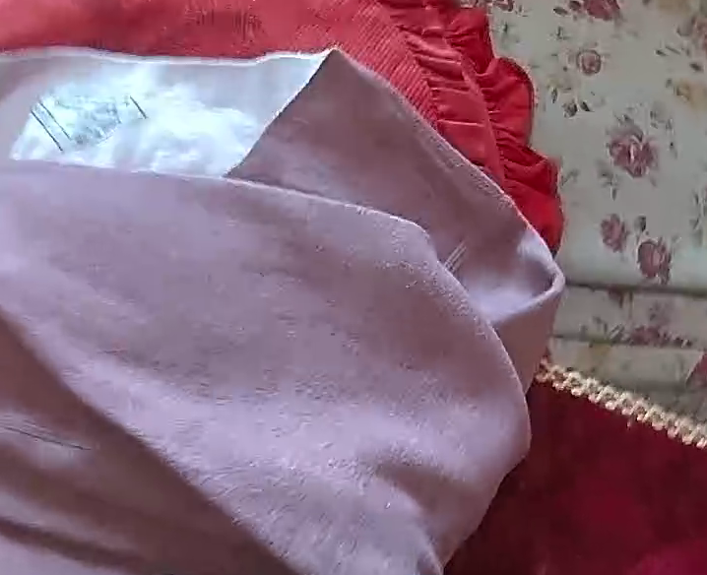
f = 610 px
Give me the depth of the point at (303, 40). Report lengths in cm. 24.0 cm
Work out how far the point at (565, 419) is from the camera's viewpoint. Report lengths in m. 0.215 m
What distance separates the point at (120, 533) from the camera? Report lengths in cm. 15.0 cm
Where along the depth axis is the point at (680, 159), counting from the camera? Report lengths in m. 0.293 m
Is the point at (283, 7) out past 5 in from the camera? yes
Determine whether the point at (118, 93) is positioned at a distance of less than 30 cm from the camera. yes
